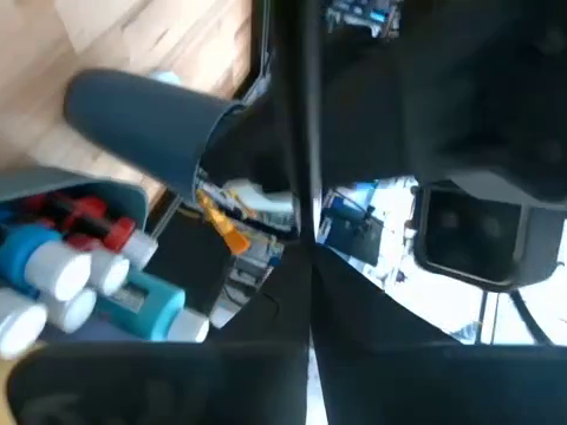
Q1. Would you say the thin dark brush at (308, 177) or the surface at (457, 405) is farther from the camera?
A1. thin dark brush at (308, 177)

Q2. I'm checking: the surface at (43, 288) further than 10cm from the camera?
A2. Yes

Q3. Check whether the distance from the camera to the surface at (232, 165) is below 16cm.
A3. Yes

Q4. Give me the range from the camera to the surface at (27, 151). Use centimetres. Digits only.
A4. 27.3

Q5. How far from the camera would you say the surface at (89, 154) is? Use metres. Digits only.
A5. 0.339

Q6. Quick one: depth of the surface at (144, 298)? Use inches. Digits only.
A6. 10.7

